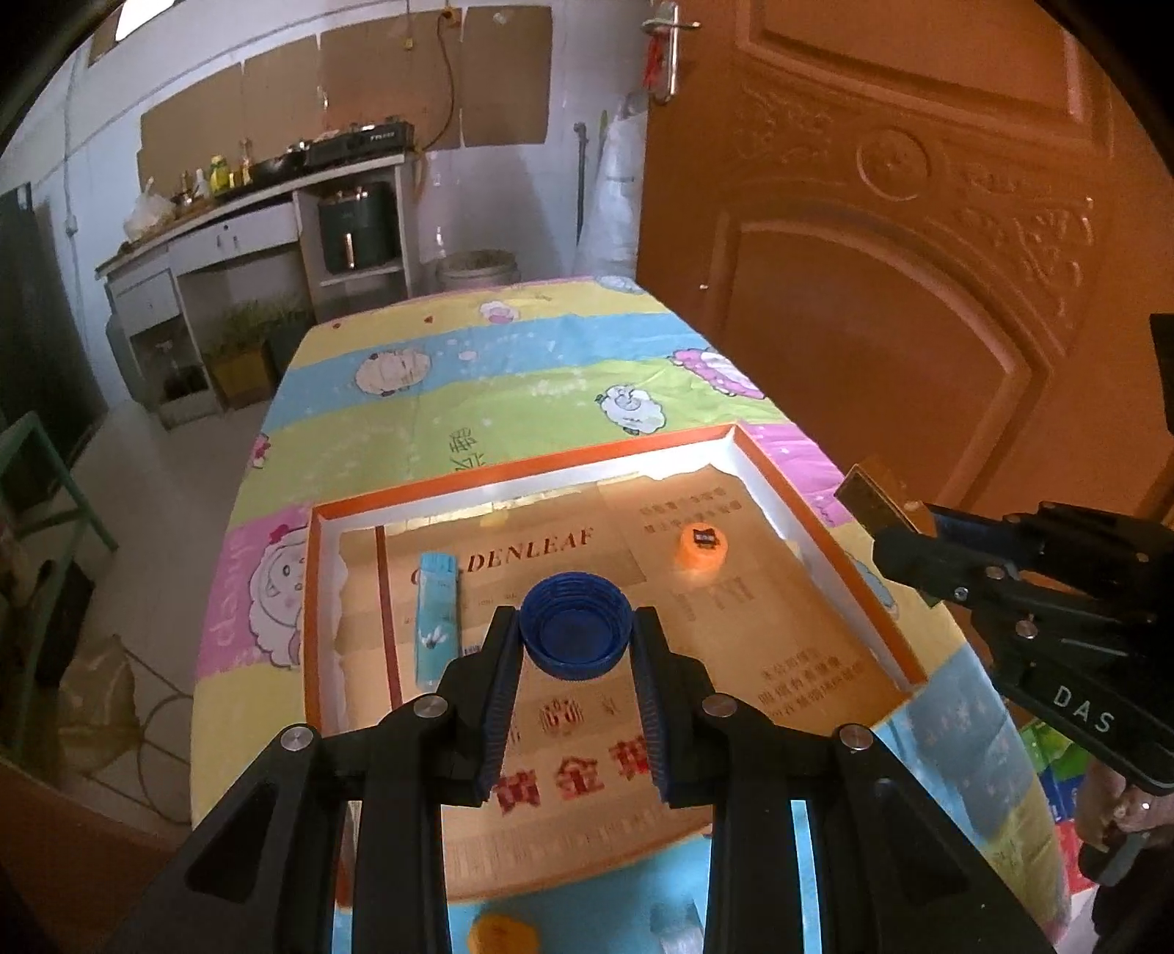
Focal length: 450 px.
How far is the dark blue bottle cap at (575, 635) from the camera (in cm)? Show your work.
Real span ≈ 3.0 cm
Edge pixels: (575, 572), (575, 681)
Apparent span = 681 - 572 = 109 px
Distance from the camera = focal length · real span / apparent span = 450 · 3.0 / 109 = 12.4 cm
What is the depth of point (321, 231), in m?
1.103
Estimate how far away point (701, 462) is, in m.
0.326
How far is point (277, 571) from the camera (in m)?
0.251
